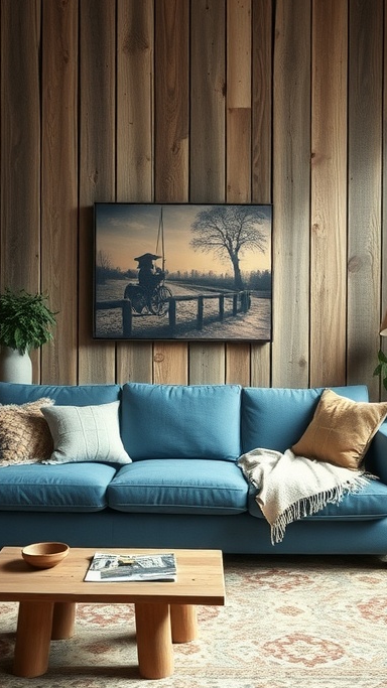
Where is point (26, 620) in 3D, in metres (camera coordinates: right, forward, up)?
(-0.55, 2.89, -0.92)

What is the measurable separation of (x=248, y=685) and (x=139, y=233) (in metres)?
2.93

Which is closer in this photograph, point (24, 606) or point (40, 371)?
point (24, 606)

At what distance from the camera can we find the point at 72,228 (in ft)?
16.9

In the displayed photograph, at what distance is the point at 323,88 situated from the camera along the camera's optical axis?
5.14 meters

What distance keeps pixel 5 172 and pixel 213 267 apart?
134cm

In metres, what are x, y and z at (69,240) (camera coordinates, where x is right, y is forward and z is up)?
(-0.73, 5.16, 0.61)

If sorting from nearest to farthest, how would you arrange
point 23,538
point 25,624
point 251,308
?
point 25,624 → point 23,538 → point 251,308

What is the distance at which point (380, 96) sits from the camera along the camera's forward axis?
515cm

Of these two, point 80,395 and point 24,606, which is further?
point 80,395

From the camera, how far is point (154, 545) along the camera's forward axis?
4134 millimetres

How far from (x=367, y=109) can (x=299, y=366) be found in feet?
5.07

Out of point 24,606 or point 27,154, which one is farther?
point 27,154

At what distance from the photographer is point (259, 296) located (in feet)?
16.8

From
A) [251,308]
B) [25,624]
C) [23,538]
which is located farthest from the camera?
[251,308]

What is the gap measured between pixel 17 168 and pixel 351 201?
197 cm

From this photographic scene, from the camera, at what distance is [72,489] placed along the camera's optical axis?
13.3 ft

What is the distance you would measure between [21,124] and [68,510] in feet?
7.73

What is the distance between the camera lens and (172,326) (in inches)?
202

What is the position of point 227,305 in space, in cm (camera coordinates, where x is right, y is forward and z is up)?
(20, 514, 22)

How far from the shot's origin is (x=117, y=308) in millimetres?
5124

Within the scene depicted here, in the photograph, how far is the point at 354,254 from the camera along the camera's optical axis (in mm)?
5162

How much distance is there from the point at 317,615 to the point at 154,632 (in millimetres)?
903
